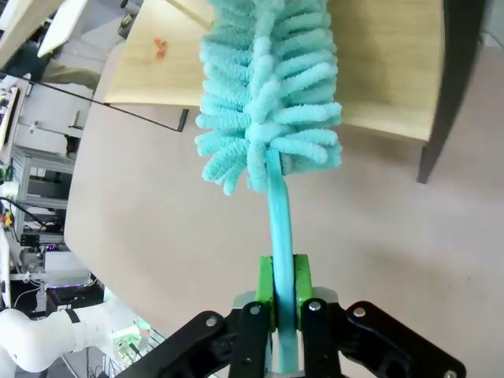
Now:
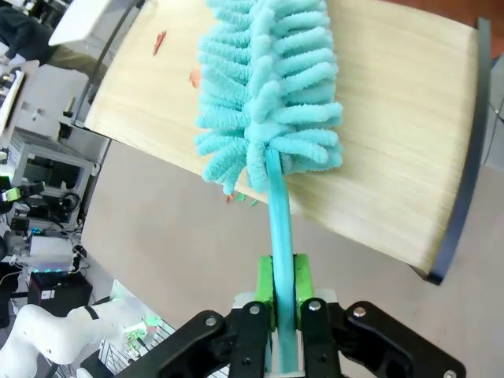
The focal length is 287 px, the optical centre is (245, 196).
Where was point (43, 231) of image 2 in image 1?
[57, 246]
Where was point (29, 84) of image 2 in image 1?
[22, 98]
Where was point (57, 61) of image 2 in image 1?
[51, 74]
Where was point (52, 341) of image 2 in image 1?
[20, 345]
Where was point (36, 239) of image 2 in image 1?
[50, 255]
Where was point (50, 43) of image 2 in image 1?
[39, 55]
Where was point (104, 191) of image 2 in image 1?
[79, 179]
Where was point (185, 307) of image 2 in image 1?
[159, 299]
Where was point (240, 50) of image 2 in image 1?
moved
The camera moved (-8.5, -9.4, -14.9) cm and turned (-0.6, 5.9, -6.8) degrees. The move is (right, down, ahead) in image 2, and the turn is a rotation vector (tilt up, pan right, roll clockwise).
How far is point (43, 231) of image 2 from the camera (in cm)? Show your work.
In image 1: (57, 246)
Lens distortion: too large to triangulate
Depth ≈ 182.1 cm
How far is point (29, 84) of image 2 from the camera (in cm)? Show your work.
In image 1: (22, 98)
Lens distortion: too large to triangulate
Depth ≈ 133.4 cm
